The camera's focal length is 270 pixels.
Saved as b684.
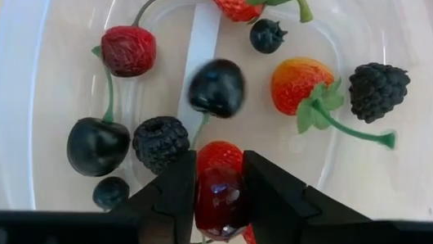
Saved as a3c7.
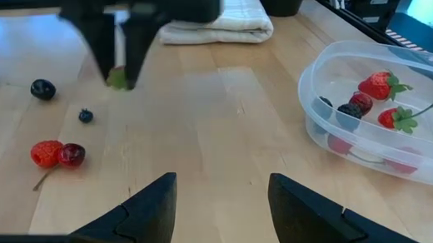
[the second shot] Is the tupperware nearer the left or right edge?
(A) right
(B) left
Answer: (A) right
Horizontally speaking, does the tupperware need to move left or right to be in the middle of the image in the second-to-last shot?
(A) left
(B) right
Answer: (B) right
